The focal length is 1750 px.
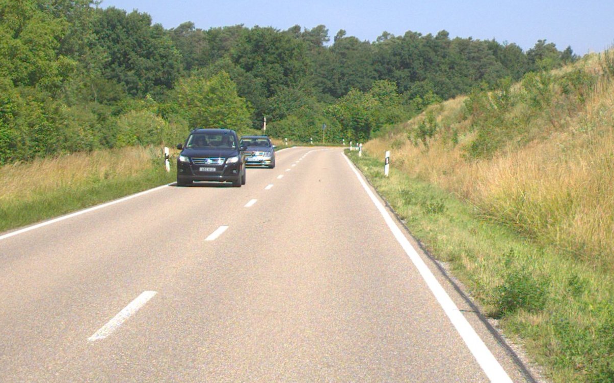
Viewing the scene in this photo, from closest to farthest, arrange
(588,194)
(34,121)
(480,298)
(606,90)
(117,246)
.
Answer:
(480,298)
(117,246)
(588,194)
(606,90)
(34,121)

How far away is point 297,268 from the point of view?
749 inches

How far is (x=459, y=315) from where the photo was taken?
1455 cm

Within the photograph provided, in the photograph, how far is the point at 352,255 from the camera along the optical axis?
20985 millimetres

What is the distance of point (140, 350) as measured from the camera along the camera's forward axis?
39.4ft

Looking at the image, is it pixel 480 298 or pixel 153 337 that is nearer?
pixel 153 337

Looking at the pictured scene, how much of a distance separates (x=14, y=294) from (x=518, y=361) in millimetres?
5852

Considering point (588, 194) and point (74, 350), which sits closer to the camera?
point (74, 350)

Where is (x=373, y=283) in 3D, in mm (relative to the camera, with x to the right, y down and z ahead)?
(658, 908, 17321)

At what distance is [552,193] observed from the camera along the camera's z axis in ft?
84.4

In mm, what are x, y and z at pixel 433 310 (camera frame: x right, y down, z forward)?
(1081, 1005, 14859)

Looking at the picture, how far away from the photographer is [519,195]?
96.8 feet

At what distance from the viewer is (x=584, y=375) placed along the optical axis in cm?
1082

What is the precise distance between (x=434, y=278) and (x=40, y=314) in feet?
17.1

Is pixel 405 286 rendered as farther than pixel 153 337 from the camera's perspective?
Yes

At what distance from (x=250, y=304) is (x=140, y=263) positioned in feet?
14.6

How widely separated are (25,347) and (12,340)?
0.35m

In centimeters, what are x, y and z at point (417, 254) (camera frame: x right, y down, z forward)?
(136, 77, 2141)

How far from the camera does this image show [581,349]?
1160 cm

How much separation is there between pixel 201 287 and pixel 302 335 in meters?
3.98

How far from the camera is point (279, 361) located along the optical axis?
37.8 feet

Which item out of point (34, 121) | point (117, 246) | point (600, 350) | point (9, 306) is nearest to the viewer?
point (600, 350)

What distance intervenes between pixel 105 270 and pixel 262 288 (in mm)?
2362
